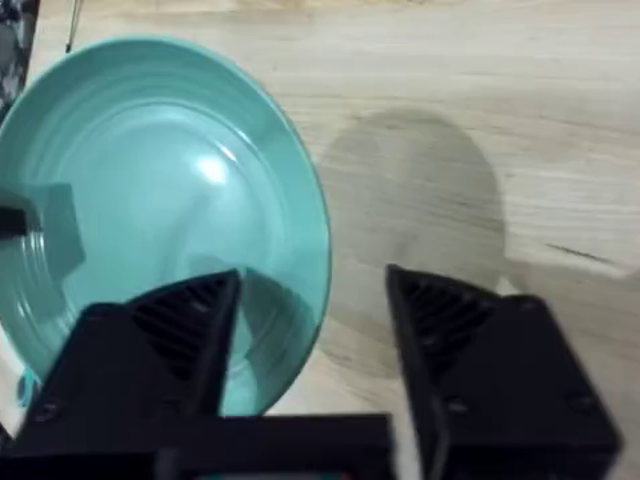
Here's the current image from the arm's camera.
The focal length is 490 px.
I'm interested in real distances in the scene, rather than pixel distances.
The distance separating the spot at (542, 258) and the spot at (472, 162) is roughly 0.07 meters.
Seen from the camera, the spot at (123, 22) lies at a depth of 0.58 meters.
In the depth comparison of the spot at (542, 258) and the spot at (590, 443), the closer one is the spot at (590, 443).
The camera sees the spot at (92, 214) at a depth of 0.23 meters.
